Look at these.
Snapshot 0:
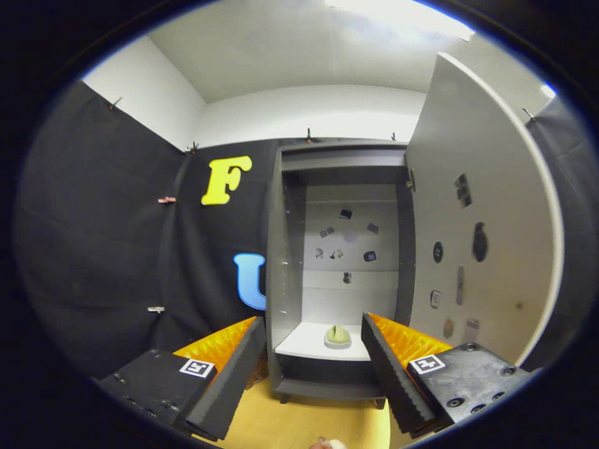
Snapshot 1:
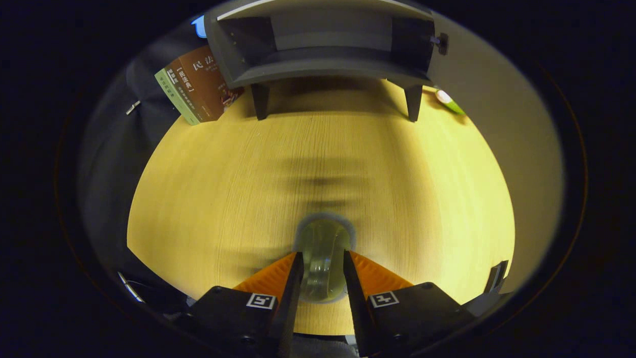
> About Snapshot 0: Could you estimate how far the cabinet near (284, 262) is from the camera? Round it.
About 55 centimeters.
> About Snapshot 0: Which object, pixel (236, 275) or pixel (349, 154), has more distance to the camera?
Pixel (236, 275).
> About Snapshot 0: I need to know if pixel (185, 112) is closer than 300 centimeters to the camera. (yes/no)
Yes.
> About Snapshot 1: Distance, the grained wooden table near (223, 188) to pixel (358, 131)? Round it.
About 25 centimeters.
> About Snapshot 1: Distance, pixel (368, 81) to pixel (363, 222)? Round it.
About 41 centimeters.
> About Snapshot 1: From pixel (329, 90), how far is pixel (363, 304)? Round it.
About 42 centimeters.
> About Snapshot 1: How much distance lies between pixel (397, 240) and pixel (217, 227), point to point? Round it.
About 26 centimeters.
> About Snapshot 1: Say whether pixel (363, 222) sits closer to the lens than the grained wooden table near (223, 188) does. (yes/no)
Yes.
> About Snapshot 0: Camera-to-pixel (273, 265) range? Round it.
About 48 centimeters.
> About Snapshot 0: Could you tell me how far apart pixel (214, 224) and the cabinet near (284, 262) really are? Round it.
About 62 centimeters.
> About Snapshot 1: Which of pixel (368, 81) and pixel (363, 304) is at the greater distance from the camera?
Pixel (368, 81).
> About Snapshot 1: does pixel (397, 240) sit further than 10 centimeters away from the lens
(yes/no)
Yes.
